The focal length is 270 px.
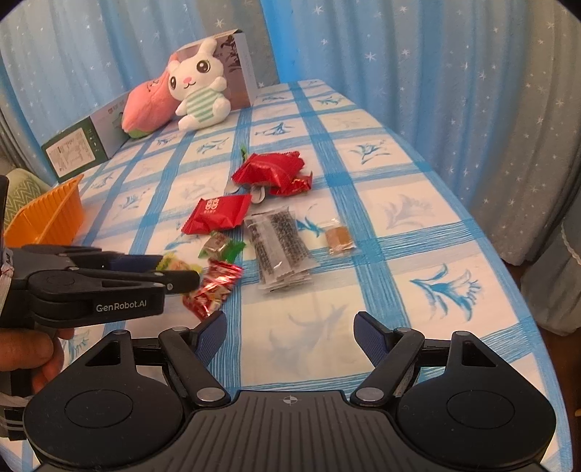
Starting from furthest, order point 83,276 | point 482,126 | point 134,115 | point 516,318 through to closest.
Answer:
1. point 482,126
2. point 134,115
3. point 516,318
4. point 83,276

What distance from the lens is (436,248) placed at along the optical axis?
8.41 inches

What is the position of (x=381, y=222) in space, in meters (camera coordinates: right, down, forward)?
(0.086, -0.028, 0.246)

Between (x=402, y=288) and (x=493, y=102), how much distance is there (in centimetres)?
84.3

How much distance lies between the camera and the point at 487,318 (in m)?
0.160

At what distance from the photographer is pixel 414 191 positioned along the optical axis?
0.267 meters

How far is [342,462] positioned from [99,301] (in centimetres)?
13.6

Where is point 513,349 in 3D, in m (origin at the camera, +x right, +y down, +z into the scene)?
(0.163, 0.071, 0.138)

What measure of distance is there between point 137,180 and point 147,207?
10.1 cm

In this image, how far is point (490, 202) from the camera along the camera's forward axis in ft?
2.915

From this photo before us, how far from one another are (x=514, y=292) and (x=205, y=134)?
1.738 feet

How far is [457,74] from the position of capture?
565mm

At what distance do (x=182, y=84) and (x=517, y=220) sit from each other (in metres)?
1.257

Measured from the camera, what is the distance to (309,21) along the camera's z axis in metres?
0.548

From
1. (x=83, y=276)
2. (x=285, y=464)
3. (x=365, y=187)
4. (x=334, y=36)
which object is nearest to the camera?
(x=285, y=464)

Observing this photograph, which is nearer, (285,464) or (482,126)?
(285,464)

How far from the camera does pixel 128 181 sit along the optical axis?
403mm

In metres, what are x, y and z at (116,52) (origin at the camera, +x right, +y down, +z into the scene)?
(-0.608, -0.700, 0.614)

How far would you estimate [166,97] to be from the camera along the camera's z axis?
1.709 feet

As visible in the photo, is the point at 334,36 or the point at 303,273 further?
the point at 334,36

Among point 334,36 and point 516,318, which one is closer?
point 516,318

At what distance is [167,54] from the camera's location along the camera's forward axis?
639 mm

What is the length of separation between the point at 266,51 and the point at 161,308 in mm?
752
